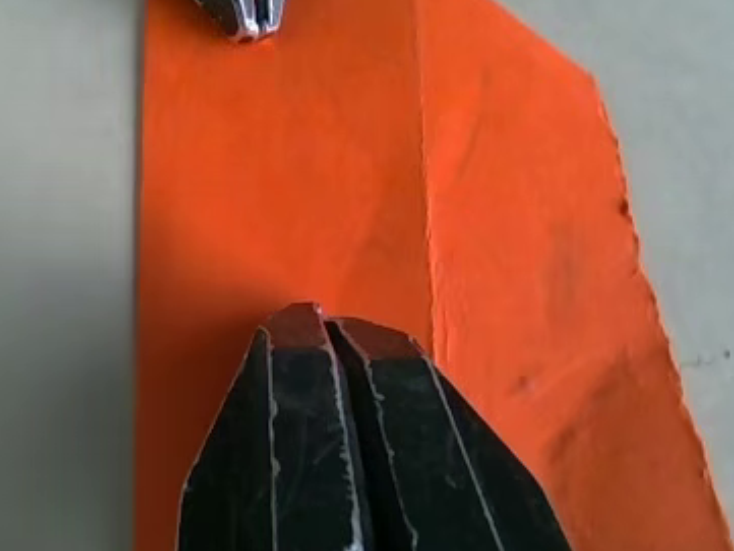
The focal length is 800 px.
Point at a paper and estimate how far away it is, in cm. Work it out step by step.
Pixel: (399, 163)
Edges: (139, 247), (630, 224)
Span in pixels = √((630 - 139)² + (247 - 224)²) = 492 px
True span ≈ 6.9 cm
Distance from the camera = focal length · true span / span in pixels = 800 · 6.9 / 492 = 11.2 cm
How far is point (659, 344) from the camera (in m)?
0.10
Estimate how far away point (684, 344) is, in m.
0.10
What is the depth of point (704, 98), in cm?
12.2
